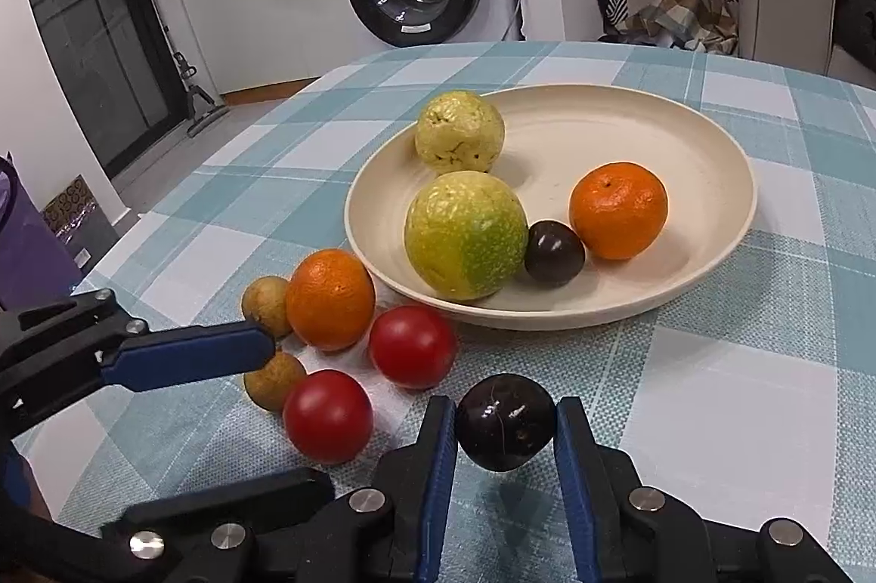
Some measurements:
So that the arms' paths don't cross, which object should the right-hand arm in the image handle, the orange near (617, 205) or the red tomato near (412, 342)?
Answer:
the orange
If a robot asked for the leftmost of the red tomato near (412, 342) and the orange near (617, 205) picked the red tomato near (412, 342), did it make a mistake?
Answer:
no
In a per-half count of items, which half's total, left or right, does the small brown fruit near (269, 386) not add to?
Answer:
right
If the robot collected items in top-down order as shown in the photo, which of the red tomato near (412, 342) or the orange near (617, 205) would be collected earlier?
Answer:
the orange
